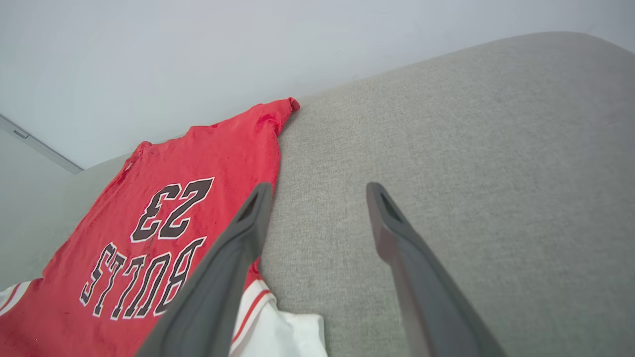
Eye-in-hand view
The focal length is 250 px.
In this picture, how far from the camera is the garment seen at <164, 223>? Answer in centimetres. Digits only. Answer: 27
For this image, determine the depth of the point at <365, 232>. Answer in centimetres. Digits only. Answer: 19
In terms of depth, which comes first from the camera: the point at <63, 256> or the point at <154, 148>? Answer: point at <63, 256>
From the viewpoint of this shot, is the point at <135, 344> under 30 cm away? Answer yes or no. Answer: Yes.
Which of the point at <96, 310> and the point at <111, 29> is at the front, depth-wise? Answer: point at <96, 310>
